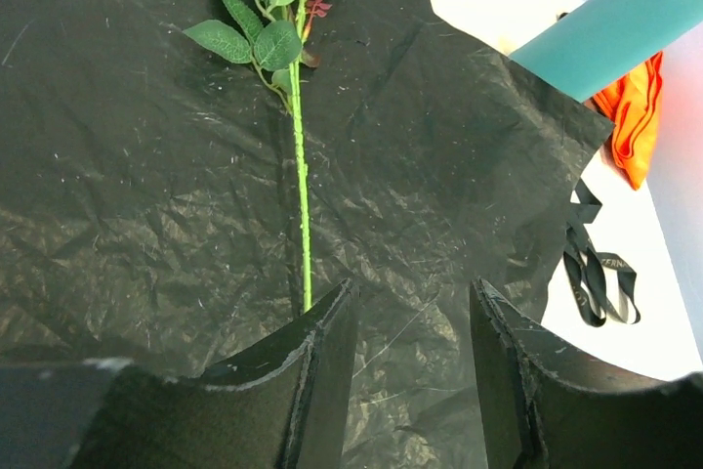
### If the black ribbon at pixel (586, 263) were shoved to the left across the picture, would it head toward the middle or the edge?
The middle.

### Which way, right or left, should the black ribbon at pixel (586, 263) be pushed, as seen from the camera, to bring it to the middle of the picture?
Left.

